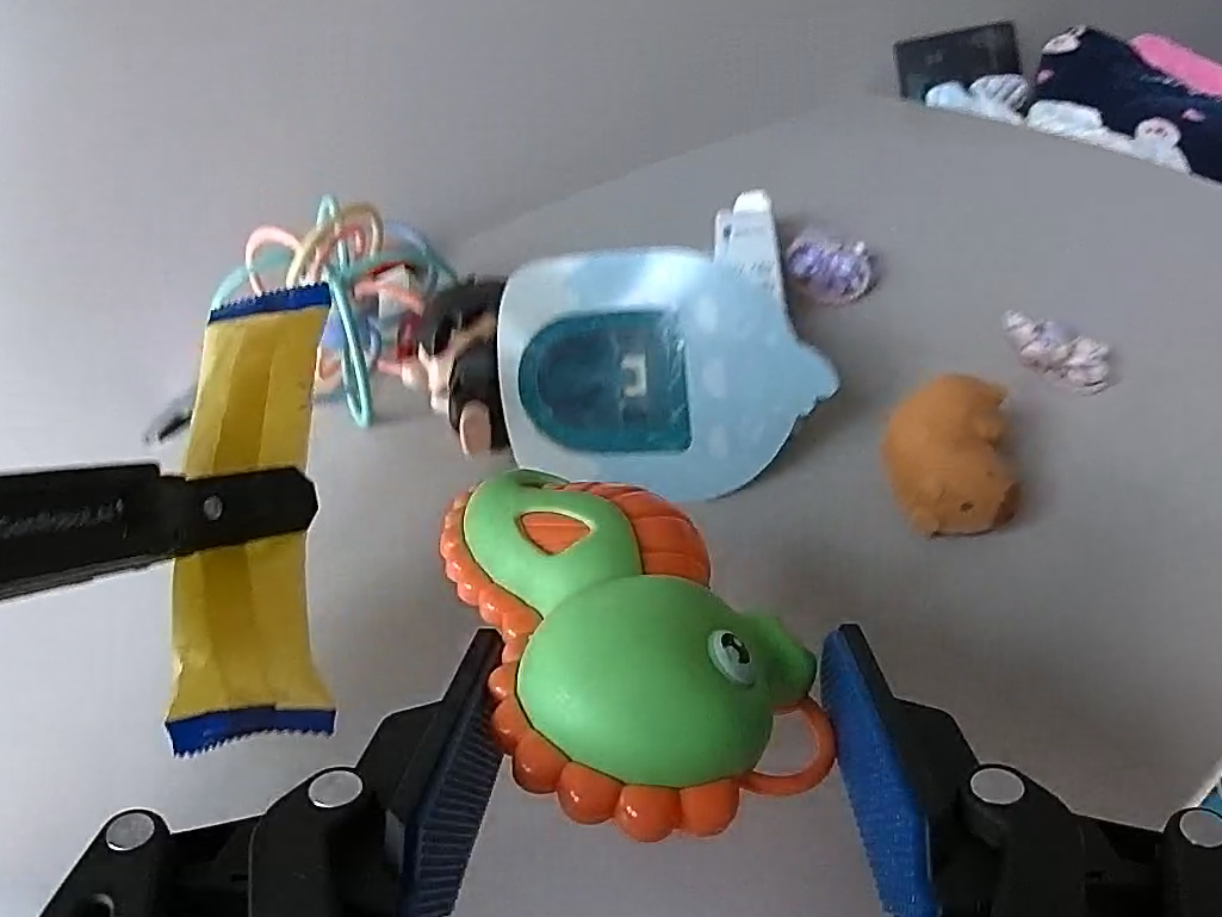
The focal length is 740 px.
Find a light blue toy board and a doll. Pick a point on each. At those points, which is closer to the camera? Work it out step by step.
Light blue toy board: pixel (645, 376), depth: about 22.1 cm
Doll: pixel (464, 366), depth: about 24.4 cm
Depths: 22.1 < 24.4
Closer to the camera: light blue toy board
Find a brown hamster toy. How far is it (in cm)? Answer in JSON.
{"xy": [954, 460], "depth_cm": 18.2}
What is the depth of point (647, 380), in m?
0.221
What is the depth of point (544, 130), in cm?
45.6
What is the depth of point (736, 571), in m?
0.204
